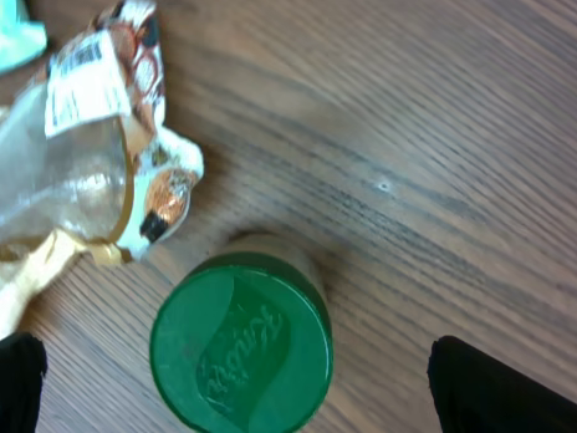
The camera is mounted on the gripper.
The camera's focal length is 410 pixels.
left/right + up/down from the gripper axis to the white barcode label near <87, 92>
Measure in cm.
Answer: Move 7.4cm to the left and 4.2cm up.
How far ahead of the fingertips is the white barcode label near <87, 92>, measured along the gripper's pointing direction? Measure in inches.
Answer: Close to 4.7in.
